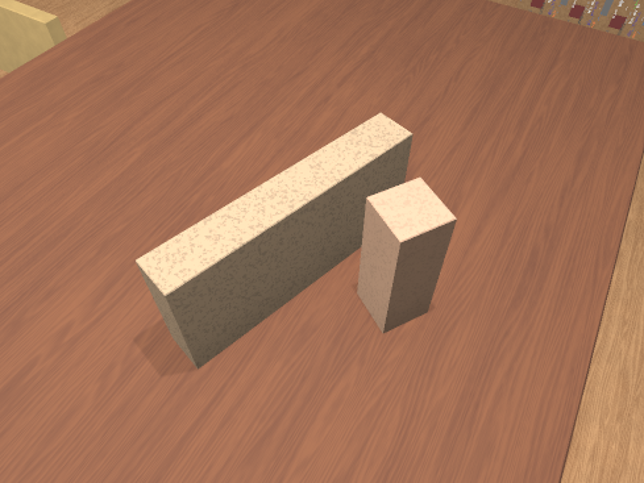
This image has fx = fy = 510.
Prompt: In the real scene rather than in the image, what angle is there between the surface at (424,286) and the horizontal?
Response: ~90 deg

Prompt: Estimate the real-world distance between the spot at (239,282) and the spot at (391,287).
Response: ~0.115m

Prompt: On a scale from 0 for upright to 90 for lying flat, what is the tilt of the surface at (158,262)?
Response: ~90 deg

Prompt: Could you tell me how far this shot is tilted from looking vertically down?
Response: ~38 deg

